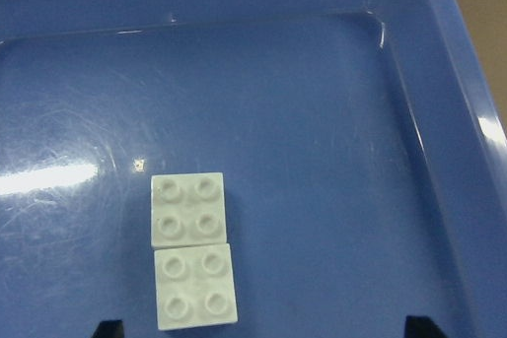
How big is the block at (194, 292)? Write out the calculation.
Real span ≈ 3.1 cm
Edges: (189, 247), (198, 326)
Span in pixels = sqrt((198 - 189)^2 + (326 - 247)^2) = 80 px
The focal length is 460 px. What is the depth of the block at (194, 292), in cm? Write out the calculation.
Distance = focal length * real span / span in pixels = 460 * 3.1 / 80 = 17.8 cm
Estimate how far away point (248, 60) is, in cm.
24.8
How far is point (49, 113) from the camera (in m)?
0.232
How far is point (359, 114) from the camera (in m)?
0.239
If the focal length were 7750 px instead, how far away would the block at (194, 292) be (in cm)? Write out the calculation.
Distance = focal length * real span / span in pixels = 7750 * 3.1 / 80 = 300.3 cm
